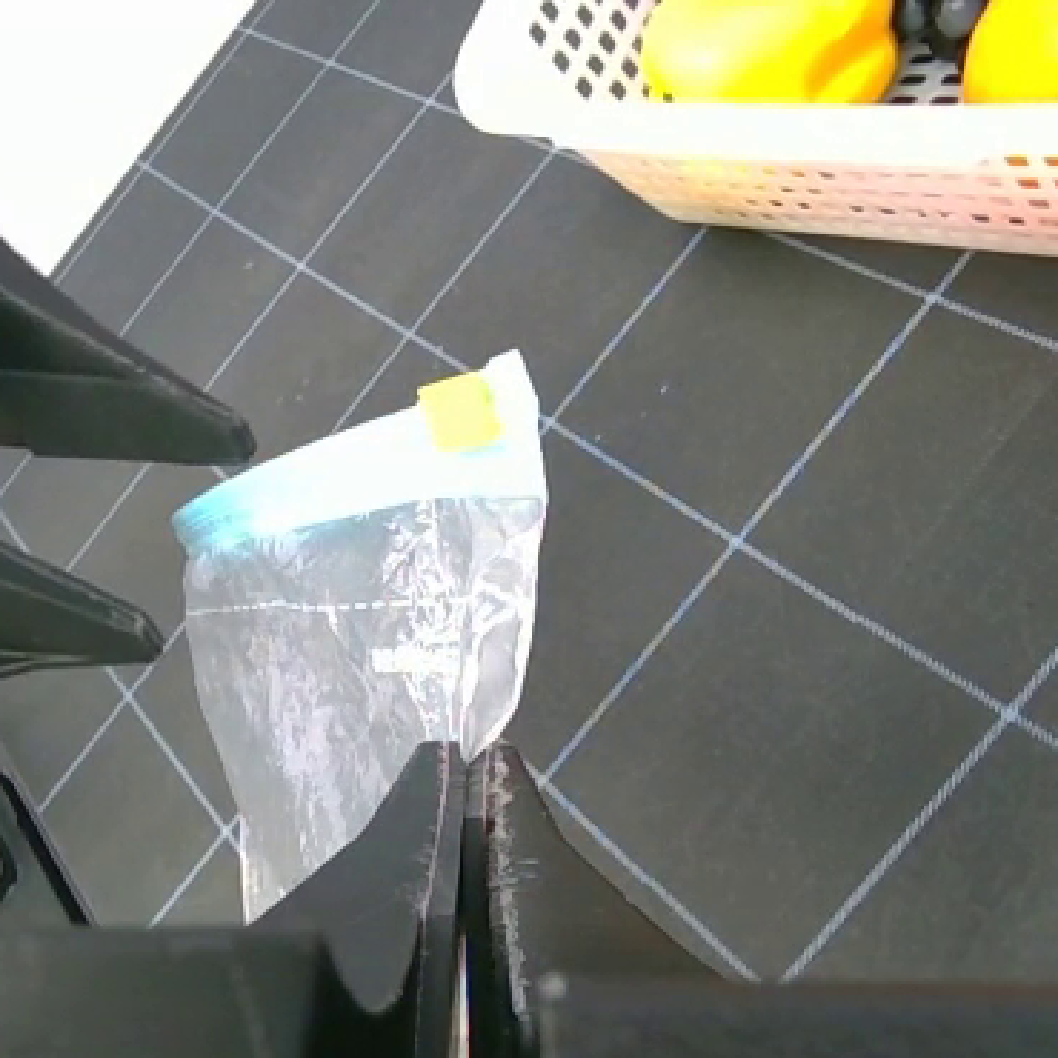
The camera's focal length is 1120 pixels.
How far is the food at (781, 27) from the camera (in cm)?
38.7
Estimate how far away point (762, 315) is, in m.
0.421
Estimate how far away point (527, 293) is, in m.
0.489
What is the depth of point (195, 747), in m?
0.495
